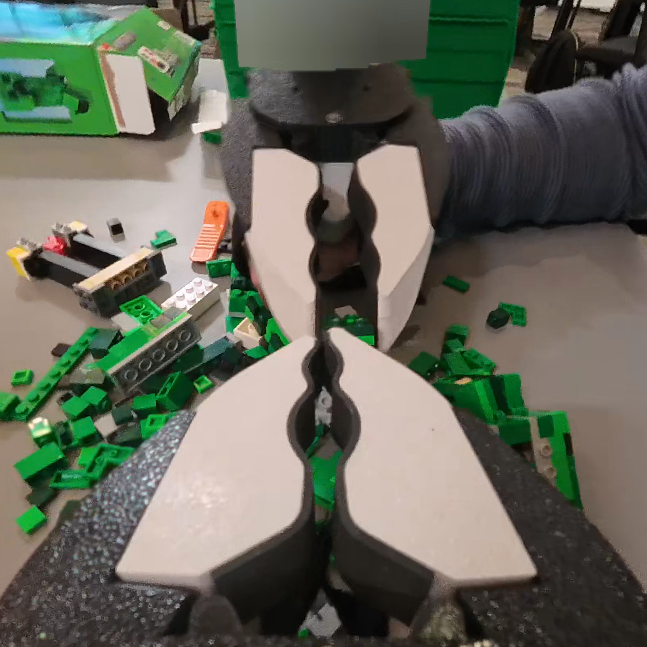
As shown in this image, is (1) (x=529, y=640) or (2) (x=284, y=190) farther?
(2) (x=284, y=190)

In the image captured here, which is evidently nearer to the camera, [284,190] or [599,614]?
[599,614]

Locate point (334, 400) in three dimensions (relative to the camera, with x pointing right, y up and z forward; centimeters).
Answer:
(0.2, -1.8, 10.0)

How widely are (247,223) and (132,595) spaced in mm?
137

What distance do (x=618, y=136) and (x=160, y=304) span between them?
33.2 cm

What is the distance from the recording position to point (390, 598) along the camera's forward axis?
0.07 m

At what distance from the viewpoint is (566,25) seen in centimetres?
358.4

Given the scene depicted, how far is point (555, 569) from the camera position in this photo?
61 mm

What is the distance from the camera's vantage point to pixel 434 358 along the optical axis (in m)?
0.23

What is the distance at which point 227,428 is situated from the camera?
88mm

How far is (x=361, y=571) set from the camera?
0.07 meters

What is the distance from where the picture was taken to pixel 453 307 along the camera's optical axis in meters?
0.28

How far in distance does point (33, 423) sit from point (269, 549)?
172 mm

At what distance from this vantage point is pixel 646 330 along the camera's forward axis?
269mm

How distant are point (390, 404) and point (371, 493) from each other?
25 millimetres

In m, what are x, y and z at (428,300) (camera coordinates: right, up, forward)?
(0.066, 0.013, 0.282)

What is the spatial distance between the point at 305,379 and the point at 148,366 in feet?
0.45

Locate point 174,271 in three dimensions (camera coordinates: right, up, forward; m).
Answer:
(-0.099, 0.032, 0.294)

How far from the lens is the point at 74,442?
0.19m

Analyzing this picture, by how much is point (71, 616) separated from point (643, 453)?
0.770ft
